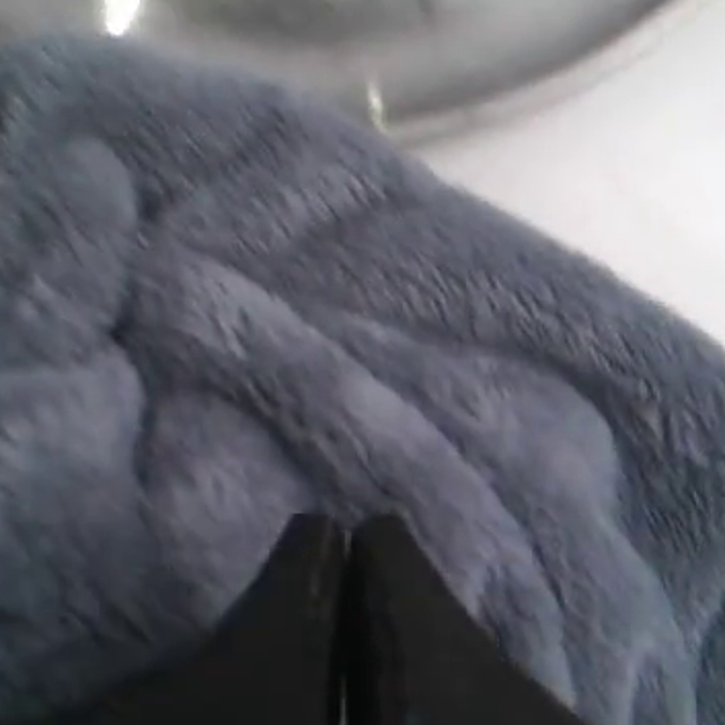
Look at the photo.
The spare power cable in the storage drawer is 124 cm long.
**How far must the end effector move forward until its tips are level with the towel at <189, 378>, in mm?**
58 mm.

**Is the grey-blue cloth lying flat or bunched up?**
It's bunched up, with several folds and ridges.

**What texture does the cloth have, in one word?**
Fuzzy

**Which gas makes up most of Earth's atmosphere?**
Nitrogen

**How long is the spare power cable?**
124 cm

**Within 50 mm, is the end effector aimed at the towel at <189, 378>?**
Yes.

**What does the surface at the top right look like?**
It's a plain white surface.

